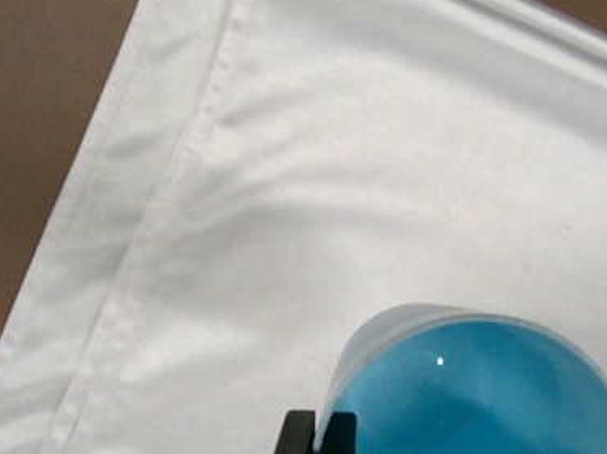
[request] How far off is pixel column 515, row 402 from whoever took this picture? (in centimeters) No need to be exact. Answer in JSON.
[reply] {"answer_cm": 21}
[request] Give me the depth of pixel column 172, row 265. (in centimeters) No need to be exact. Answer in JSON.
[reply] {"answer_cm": 33}
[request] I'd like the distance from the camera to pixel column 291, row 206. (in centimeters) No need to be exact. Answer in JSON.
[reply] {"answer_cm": 32}
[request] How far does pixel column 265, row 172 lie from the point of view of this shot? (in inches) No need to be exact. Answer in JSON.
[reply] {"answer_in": 13}
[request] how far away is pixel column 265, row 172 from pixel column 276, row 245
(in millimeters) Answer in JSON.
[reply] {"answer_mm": 37}
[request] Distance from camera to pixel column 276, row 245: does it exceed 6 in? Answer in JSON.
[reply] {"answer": true}
